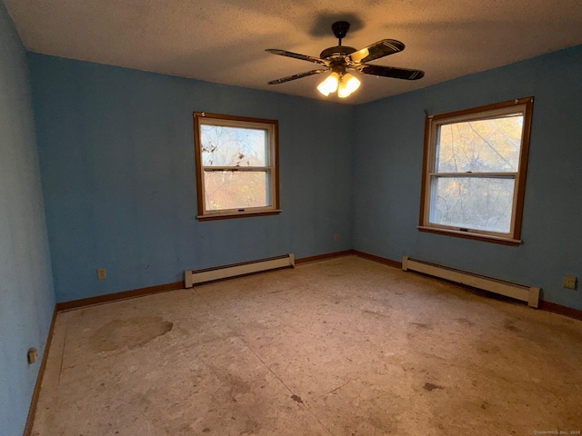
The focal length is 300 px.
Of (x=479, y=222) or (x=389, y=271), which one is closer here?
(x=479, y=222)

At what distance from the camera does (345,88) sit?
227cm

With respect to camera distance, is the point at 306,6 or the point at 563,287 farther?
the point at 563,287

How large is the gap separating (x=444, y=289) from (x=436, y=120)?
2.06m

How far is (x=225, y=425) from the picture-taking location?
1622 mm

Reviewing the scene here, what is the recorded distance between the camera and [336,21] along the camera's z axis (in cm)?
216

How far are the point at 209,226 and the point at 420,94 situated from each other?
3.18 m

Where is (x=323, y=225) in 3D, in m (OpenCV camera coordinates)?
(0.51, 0.12, 4.75)

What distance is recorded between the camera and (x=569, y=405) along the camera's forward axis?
1.73 meters

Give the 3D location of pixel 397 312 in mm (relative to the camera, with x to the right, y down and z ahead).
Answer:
(1040, 916, 2949)

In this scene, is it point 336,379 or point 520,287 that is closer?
point 336,379

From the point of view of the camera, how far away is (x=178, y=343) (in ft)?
7.90

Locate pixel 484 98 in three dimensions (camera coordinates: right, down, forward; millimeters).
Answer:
(2093, -1295, 3283)

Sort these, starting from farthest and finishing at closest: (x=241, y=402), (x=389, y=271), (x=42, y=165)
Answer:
(x=389, y=271), (x=42, y=165), (x=241, y=402)

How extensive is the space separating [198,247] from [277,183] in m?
1.36

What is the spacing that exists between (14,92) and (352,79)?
231cm

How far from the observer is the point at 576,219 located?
109 inches

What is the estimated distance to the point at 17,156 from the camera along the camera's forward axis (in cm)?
196

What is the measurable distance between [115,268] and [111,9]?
7.76 feet

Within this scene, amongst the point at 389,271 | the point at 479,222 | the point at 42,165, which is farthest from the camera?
the point at 389,271

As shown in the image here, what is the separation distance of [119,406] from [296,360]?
1.12 metres

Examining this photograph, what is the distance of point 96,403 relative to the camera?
1.78m

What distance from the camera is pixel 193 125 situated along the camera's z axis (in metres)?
3.50
